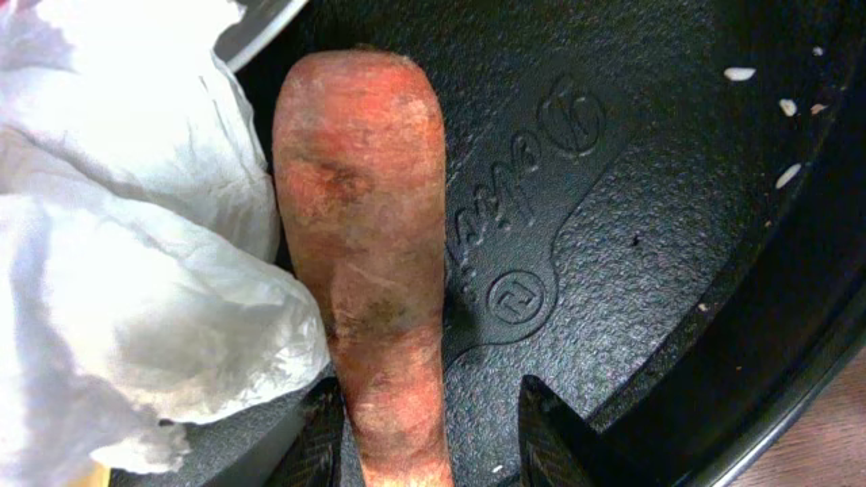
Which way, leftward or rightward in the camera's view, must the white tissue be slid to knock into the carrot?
Rightward
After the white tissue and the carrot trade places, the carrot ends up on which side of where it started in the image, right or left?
Left
